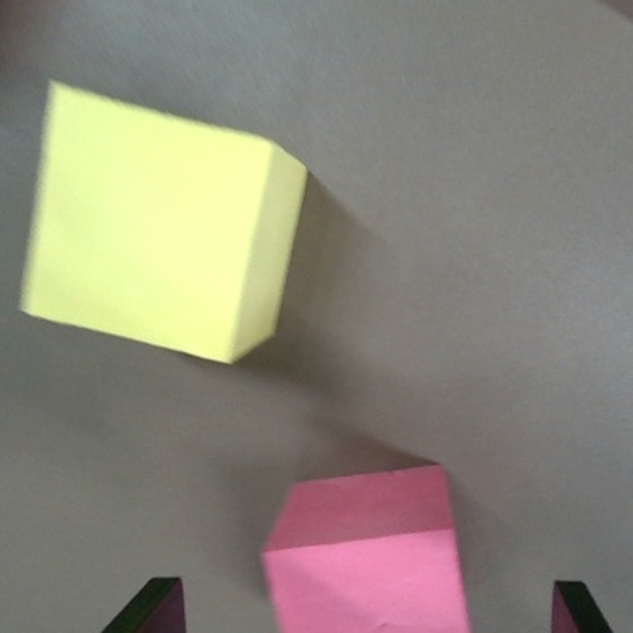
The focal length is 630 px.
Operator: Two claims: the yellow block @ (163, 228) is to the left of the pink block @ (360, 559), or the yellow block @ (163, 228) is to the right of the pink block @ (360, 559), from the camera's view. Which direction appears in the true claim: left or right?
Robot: left
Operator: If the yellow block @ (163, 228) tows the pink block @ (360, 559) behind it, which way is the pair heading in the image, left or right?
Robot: left
